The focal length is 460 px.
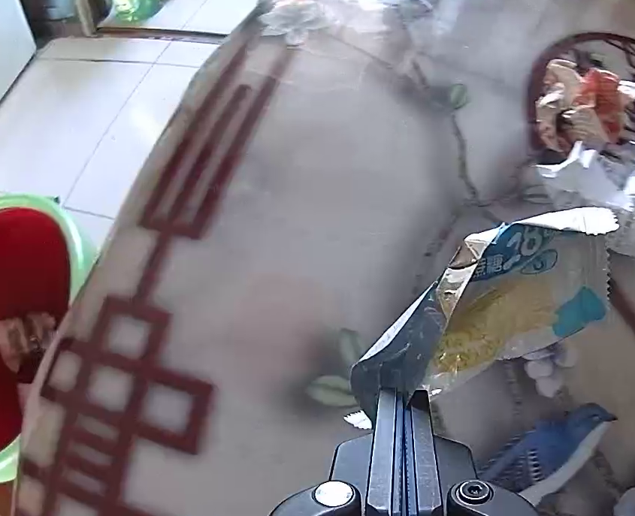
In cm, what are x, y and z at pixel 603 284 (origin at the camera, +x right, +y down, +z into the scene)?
(8.5, 0.7, 12.0)

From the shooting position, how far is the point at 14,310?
454mm

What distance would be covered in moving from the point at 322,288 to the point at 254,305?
36 mm

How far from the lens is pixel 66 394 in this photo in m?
0.209

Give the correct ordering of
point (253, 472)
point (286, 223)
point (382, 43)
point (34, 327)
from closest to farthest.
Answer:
point (253, 472) → point (286, 223) → point (382, 43) → point (34, 327)

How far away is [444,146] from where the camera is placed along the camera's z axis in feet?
0.946

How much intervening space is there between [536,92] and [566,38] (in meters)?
0.119

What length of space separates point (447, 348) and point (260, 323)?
0.123 meters

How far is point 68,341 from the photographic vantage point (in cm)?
22.4

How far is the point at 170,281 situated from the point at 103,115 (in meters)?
1.315

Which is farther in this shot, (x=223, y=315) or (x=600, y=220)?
(x=223, y=315)

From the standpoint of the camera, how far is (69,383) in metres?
0.212

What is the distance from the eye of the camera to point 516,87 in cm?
32.4

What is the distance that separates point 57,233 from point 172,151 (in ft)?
0.568

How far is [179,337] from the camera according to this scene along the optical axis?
0.741ft

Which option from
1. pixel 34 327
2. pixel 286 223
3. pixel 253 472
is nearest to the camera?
pixel 253 472

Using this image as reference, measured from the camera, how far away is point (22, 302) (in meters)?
0.457

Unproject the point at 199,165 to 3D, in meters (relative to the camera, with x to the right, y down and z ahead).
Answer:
(-0.074, -0.056, 0.275)

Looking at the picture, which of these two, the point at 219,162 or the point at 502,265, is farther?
the point at 219,162

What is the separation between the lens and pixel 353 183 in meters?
0.271

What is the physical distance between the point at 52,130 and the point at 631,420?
158.9cm

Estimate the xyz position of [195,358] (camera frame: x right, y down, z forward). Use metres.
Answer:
(-0.062, 0.049, 0.221)

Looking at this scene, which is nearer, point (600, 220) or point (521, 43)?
point (600, 220)
